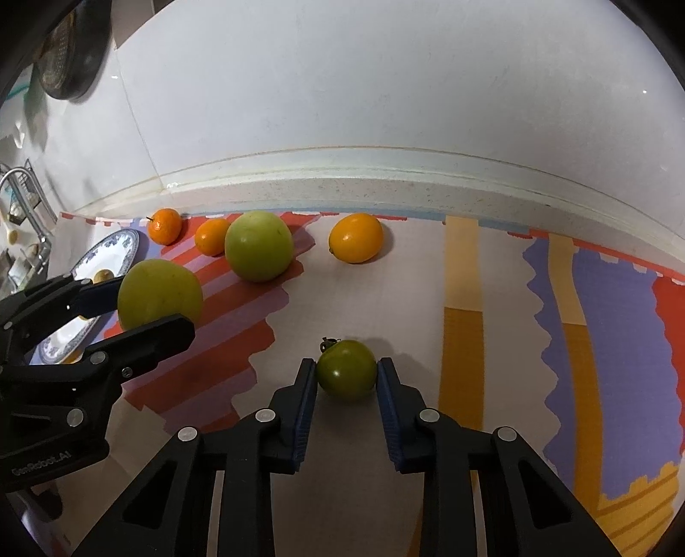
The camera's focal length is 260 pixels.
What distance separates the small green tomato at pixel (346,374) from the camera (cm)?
Relative to the camera, the small green tomato at pixel (346,374) sits at a depth of 11.0 centimeters.
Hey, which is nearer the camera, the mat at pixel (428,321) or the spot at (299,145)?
When the mat at pixel (428,321) and the spot at (299,145) are compared by distance to the camera, the closer is the mat at pixel (428,321).
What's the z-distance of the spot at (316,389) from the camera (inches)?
Looking through the camera, the spot at (316,389) is about 4.4 inches away.
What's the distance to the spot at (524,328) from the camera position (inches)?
The spot at (524,328) is at a depth of 5.4 inches.
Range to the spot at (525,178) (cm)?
The camera is separated from the spot at (525,178) by 15.0 centimeters.
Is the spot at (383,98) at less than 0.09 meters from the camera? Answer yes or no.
No.
